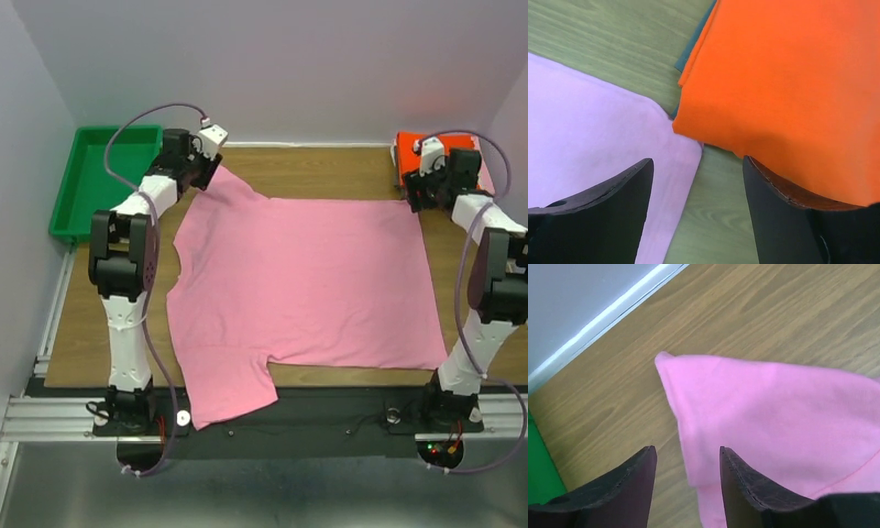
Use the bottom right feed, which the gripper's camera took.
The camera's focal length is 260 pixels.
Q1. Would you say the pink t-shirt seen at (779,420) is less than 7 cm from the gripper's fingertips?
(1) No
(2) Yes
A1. 1

